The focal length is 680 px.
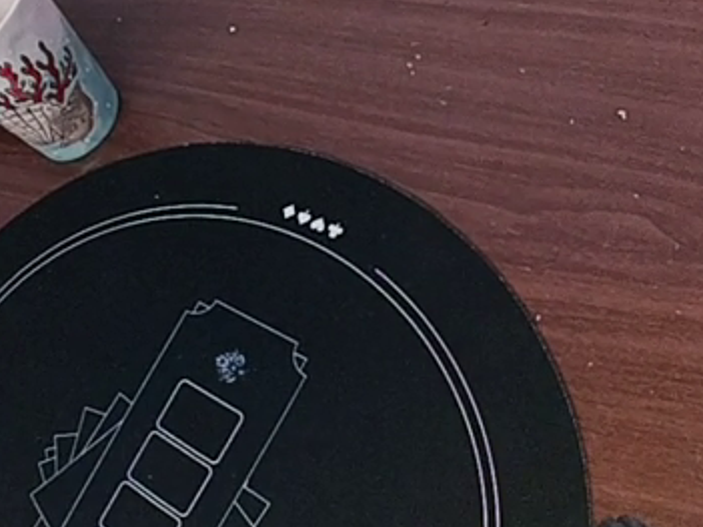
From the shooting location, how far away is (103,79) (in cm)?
44.9

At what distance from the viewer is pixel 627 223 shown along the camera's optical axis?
361 millimetres

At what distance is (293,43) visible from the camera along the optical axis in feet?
1.50

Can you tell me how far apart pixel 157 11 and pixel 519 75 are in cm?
28.9

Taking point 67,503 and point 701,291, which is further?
point 67,503

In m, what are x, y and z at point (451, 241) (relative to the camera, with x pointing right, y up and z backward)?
(0.056, 0.012, -0.379)

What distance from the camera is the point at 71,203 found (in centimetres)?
44.9

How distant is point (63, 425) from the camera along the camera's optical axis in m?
0.39

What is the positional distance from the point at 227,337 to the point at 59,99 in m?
0.19

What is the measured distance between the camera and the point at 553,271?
1.188 ft

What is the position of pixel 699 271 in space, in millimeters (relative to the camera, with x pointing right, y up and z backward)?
(192, -7, -343)

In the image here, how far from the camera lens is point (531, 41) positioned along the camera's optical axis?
415mm

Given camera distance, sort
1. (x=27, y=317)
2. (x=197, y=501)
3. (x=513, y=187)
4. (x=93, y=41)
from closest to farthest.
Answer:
(x=197, y=501) < (x=513, y=187) < (x=27, y=317) < (x=93, y=41)

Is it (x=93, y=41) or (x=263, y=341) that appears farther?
(x=93, y=41)

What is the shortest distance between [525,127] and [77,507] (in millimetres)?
354

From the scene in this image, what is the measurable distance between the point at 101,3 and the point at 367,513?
45.4 centimetres

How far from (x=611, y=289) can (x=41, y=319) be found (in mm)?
355

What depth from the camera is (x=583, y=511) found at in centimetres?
31.3

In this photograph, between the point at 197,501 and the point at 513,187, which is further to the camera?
the point at 513,187

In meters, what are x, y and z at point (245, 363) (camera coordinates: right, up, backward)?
(-0.060, -0.057, -0.381)

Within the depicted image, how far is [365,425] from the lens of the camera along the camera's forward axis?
0.35 m

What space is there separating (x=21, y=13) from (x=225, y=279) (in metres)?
0.20

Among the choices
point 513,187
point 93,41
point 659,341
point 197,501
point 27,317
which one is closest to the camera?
point 659,341
